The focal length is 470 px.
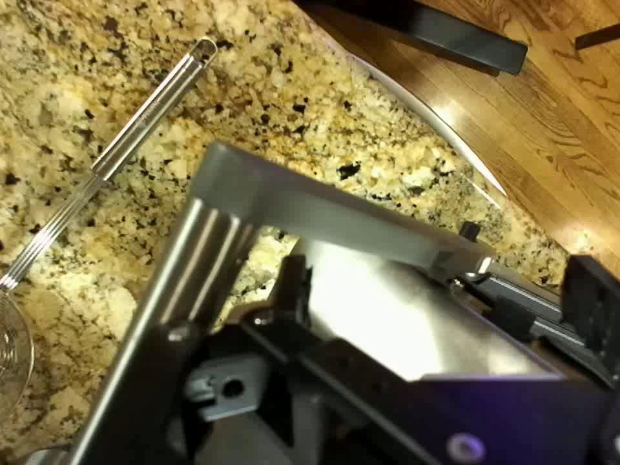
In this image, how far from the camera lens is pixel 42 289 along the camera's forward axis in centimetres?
41.6

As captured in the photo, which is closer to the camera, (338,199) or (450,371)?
(338,199)

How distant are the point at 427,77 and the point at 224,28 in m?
1.081

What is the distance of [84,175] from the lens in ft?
1.304

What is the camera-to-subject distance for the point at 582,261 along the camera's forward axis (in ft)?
0.471

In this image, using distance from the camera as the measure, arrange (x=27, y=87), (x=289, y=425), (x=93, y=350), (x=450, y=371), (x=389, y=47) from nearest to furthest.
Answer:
(x=289, y=425) → (x=450, y=371) → (x=27, y=87) → (x=93, y=350) → (x=389, y=47)

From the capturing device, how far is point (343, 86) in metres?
0.394

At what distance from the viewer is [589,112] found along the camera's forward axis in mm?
1359

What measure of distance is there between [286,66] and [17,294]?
0.958 feet

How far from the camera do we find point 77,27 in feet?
1.230

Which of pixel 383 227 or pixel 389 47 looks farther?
pixel 389 47

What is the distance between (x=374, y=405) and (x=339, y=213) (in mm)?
61

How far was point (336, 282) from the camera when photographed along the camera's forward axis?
0.719 feet

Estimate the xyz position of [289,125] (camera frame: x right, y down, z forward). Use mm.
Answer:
(-16, -89, 398)

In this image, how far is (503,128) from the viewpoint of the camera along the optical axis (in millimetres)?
1364

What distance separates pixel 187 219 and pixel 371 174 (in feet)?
1.025

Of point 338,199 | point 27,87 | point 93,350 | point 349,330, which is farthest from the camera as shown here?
point 93,350

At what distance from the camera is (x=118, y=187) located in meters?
0.401

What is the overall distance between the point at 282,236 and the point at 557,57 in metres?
1.279

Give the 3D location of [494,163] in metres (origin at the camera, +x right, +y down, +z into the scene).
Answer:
(0.556, -0.208, 1.389)

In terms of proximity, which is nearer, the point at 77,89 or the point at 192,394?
the point at 192,394

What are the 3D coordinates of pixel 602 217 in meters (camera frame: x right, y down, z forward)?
(0.931, -0.048, 1.439)

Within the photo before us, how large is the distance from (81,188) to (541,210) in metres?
1.372
